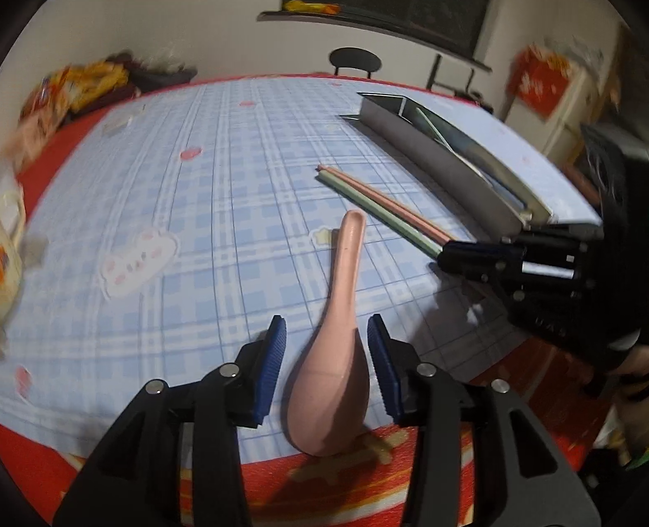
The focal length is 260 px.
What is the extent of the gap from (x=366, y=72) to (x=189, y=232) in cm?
139.1

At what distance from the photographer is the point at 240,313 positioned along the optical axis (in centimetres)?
13.6

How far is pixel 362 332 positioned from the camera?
0.457 feet

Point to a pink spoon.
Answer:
(349, 260)

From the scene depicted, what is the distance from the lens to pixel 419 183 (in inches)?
9.44

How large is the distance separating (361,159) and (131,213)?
22.8 cm

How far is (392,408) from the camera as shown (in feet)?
0.232

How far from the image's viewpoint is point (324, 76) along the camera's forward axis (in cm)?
48.0

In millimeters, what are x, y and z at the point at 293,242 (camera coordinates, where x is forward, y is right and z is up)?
(171, -21, 14)

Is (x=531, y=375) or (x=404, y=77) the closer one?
(x=531, y=375)

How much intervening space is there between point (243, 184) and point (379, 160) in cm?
14.6

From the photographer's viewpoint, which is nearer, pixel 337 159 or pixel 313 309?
pixel 313 309

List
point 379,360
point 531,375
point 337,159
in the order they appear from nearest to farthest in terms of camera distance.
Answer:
point 379,360 → point 531,375 → point 337,159

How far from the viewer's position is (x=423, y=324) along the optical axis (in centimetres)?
14.6

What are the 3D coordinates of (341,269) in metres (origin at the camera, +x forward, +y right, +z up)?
(0.152, 0.010, -0.003)

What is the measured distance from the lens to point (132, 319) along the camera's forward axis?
0.120m

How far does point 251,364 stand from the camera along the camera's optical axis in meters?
0.083

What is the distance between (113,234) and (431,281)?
0.810 feet
